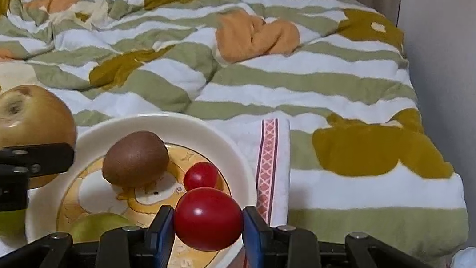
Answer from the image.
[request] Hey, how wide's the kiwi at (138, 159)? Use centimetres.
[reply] 4.8 cm.
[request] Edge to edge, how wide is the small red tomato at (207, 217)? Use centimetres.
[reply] 2.8 cm.
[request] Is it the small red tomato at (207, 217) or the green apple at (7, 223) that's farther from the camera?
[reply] The green apple.
